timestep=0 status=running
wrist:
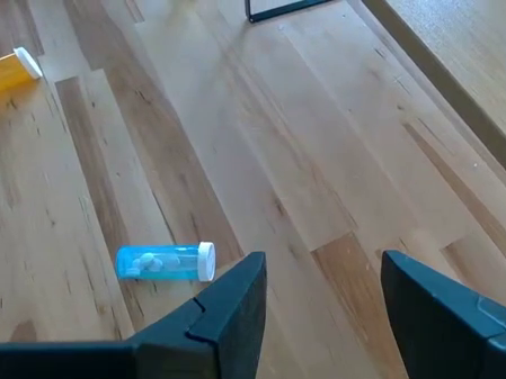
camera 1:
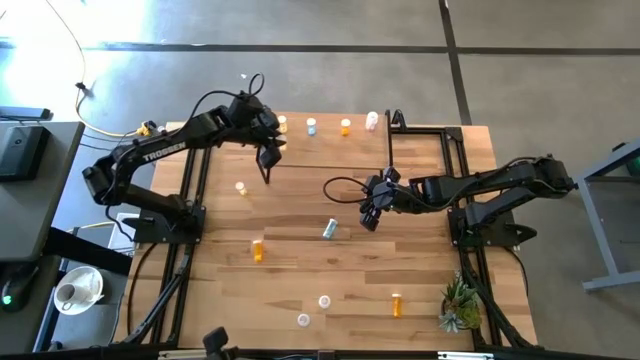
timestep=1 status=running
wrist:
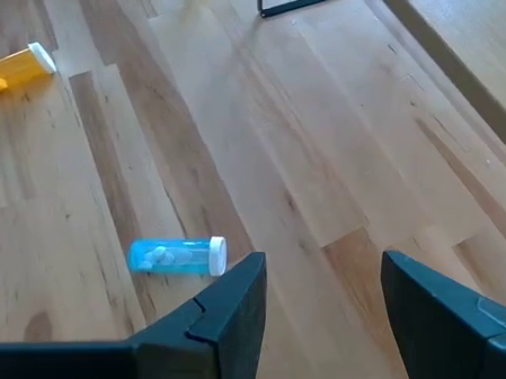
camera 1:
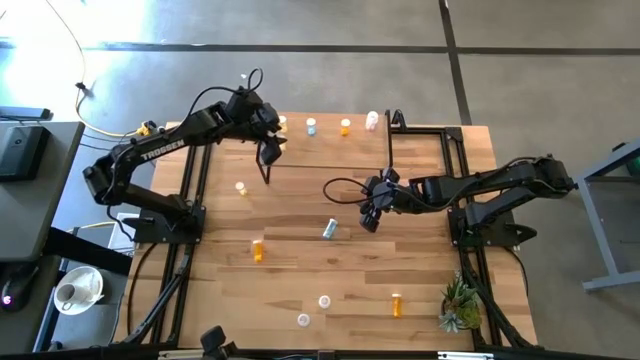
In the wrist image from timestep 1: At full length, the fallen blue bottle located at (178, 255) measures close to 7 cm.
